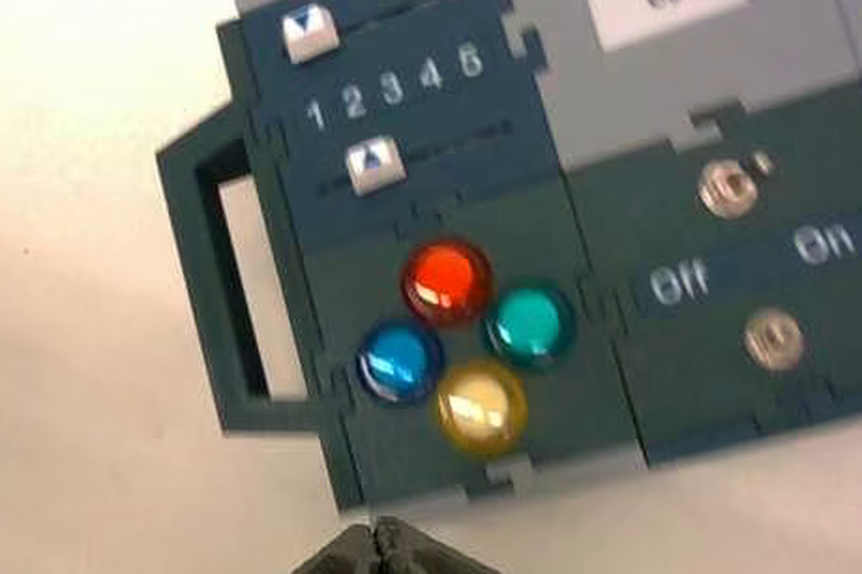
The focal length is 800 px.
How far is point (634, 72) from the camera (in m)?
0.278
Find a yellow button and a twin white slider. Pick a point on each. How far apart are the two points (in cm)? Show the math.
Yellow button: pixel (482, 407), depth ≈ 27.7 cm
Twin white slider: pixel (308, 30), depth ≈ 28.8 cm
Gap across the image ≈ 15.0 cm
Depth gap = 28.8 - 27.7 = 1.1 cm
Straight-line distance = √(gap across the image² + depth gap²) = √(15.0² + 1.1²) = 15.0 cm
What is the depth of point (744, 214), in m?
0.267
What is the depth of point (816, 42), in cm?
26.5
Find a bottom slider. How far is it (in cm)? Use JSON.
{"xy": [373, 164], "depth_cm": 28.1}
